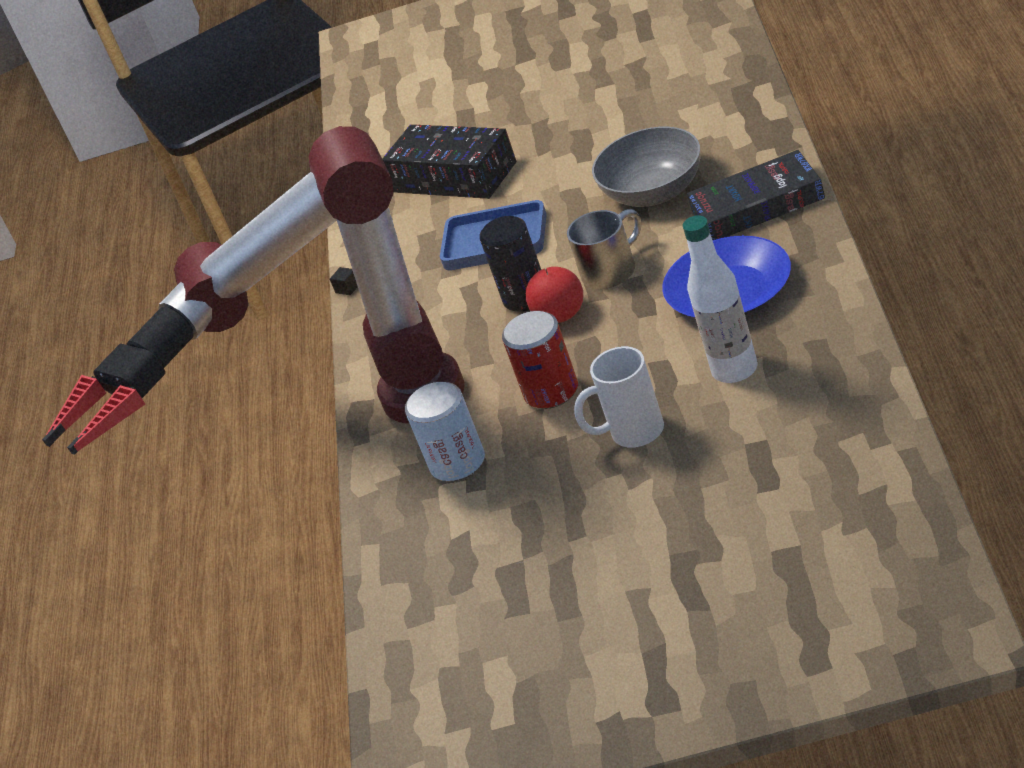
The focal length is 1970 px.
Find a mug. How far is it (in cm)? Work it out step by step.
Position in the image: (603, 247)
Endpoints: (603, 210), (606, 288)
Size in the image = sqrt((606 - 603)**2 + (288 - 210)**2) = 78 px
Actual size ~ 11.0 cm
Depth = focal length * actual size / size in the image = 1970 * 11.0 / 78 = 277.8 cm
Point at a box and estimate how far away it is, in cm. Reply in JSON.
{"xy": [757, 195], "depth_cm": 270.7}
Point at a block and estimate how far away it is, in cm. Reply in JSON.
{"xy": [343, 281], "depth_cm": 284.5}
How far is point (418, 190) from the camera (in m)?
3.010
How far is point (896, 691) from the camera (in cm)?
203.6
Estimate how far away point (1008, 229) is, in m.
3.731
